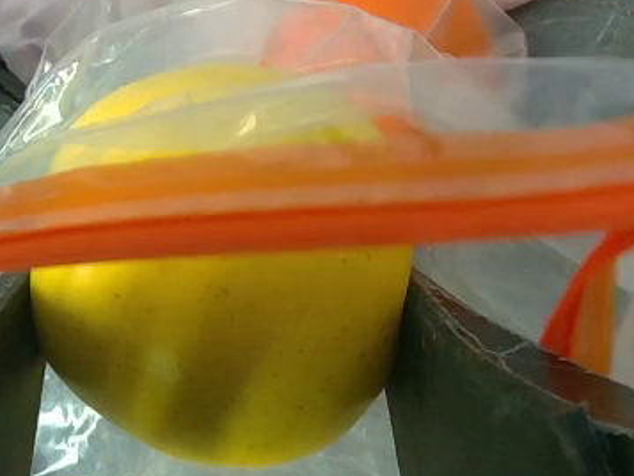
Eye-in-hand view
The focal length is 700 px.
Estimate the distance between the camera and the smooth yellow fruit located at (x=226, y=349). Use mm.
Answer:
110 mm
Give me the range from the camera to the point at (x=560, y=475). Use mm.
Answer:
70 mm
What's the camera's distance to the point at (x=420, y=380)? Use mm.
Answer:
115 mm
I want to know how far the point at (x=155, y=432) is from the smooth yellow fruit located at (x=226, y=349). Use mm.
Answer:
24 mm
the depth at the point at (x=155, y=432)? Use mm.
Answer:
121 mm
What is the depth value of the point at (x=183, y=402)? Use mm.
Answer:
115 mm
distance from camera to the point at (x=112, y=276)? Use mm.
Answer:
107 mm
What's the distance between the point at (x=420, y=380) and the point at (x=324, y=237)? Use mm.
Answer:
30 mm
